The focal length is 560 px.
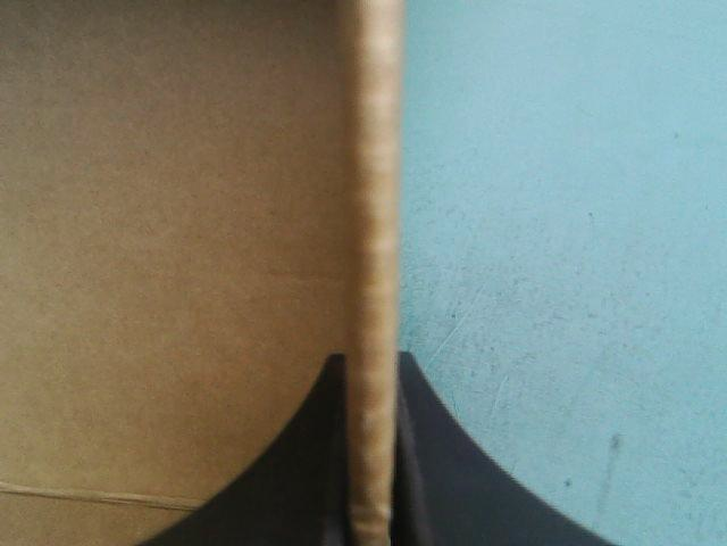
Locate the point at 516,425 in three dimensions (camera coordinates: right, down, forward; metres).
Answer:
(0.093, 0.109, 0.342)

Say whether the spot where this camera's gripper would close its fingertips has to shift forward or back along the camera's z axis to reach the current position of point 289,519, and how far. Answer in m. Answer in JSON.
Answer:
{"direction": "back", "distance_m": 0.059}

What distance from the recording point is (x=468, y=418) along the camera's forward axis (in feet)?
1.13

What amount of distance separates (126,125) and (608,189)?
329 mm

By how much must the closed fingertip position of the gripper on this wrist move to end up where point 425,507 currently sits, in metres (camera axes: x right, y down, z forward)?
(0.006, 0.000, -0.054)

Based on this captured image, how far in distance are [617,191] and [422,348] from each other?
0.17 m

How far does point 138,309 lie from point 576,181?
12.47 inches

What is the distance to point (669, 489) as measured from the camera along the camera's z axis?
0.33 meters

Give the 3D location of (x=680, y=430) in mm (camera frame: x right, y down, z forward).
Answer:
(189, 109, 336)

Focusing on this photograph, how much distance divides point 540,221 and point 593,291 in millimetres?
58

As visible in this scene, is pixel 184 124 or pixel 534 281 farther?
pixel 534 281

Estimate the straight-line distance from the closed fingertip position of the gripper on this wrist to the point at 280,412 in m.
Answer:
0.06

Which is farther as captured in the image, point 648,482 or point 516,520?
point 648,482

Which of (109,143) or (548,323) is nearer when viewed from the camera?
(109,143)

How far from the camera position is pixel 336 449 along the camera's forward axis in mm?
82

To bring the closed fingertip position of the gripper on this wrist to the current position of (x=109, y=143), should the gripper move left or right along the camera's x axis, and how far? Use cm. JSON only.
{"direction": "left", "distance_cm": 7.2}

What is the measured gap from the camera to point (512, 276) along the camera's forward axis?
1.223 ft

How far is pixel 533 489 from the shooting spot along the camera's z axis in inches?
13.00

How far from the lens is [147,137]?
6.19 inches

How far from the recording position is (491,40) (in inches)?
17.15

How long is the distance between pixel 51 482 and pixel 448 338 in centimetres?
23.8

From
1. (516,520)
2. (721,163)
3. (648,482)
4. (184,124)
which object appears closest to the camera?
(516,520)

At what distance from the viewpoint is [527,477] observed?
1.091 feet

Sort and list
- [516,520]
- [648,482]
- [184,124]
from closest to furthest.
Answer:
[516,520] → [184,124] → [648,482]

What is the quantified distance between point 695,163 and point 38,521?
1.379 feet

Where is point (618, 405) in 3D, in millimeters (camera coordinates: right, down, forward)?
(155, 96, 342)

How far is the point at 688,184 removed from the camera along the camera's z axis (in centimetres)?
38.6
